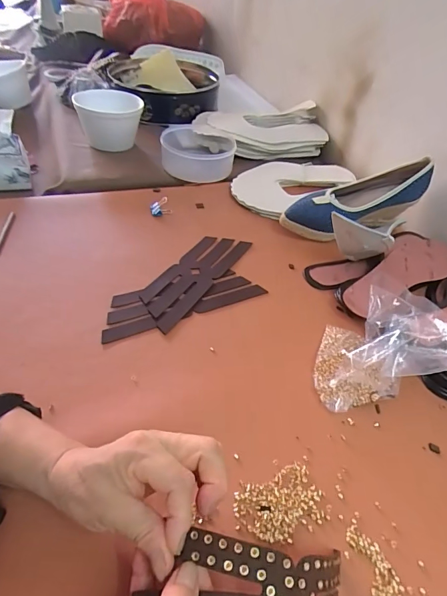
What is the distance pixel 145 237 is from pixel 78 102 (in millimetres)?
319

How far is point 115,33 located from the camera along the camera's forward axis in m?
1.253

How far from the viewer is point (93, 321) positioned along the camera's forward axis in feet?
1.520

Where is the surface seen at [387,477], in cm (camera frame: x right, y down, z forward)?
(15.5, 17.0, 36.8)

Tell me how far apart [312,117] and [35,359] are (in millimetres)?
732

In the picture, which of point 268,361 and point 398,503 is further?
point 268,361

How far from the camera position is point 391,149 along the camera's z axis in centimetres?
73.3

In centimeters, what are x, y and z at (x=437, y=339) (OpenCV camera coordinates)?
(21.5, 4.1, 39.0)

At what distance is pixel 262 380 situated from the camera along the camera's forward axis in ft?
1.410

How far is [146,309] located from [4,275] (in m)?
0.194

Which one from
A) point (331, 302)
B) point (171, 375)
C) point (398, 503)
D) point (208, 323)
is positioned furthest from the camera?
point (331, 302)

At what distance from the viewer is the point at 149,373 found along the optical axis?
1.385ft

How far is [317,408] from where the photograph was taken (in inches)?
16.23

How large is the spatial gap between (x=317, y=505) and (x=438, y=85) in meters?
0.662

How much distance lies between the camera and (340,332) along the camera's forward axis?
0.480m

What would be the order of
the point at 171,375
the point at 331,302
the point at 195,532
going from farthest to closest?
the point at 331,302 > the point at 171,375 > the point at 195,532

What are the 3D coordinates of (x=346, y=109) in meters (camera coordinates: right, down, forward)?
(0.245, -0.376, 0.775)

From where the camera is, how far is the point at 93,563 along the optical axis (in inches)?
11.64

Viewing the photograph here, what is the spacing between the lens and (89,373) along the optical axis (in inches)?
16.18

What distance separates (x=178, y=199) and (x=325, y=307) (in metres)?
0.316

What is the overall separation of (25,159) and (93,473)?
641 mm

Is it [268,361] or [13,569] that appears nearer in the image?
[13,569]

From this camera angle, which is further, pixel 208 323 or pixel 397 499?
pixel 208 323
